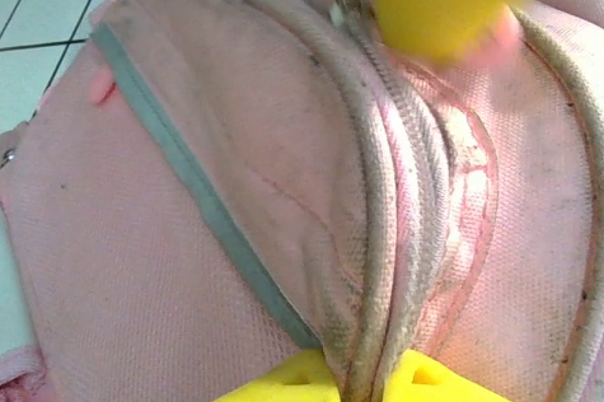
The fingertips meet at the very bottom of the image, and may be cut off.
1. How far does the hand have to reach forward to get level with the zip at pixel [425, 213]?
0.7 centimeters
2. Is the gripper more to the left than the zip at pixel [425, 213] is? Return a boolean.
true
